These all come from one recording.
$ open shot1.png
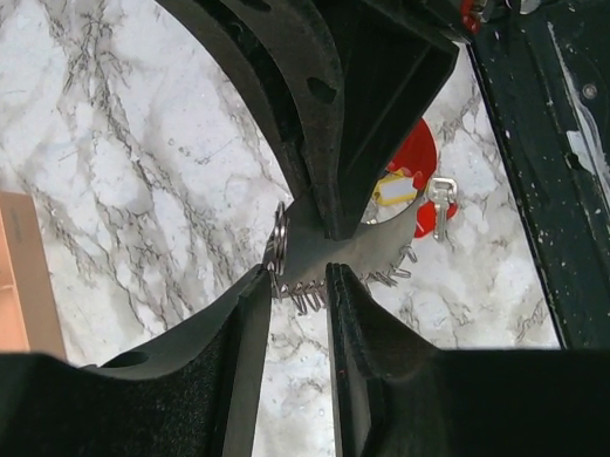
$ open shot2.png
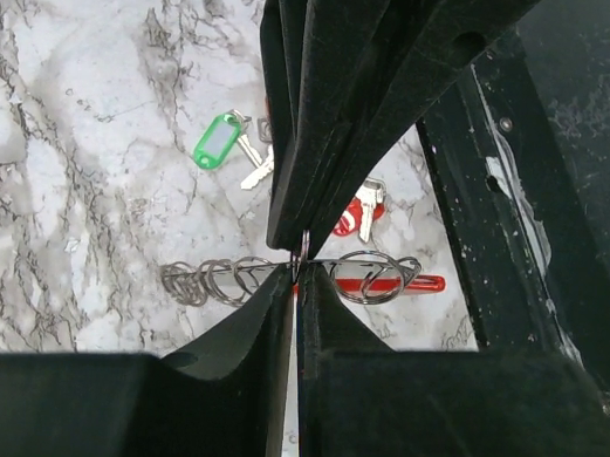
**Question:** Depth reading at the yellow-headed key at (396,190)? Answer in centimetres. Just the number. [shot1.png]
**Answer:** 38.4

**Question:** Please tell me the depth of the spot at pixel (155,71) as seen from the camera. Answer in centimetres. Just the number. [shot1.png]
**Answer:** 41.9

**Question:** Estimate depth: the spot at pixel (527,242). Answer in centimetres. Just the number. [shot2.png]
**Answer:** 37.0

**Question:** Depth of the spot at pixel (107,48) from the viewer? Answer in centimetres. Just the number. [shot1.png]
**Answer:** 42.6

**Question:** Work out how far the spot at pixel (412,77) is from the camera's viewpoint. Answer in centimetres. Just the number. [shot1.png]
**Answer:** 14.8

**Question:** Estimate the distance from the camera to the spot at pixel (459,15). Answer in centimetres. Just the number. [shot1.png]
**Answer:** 13.0

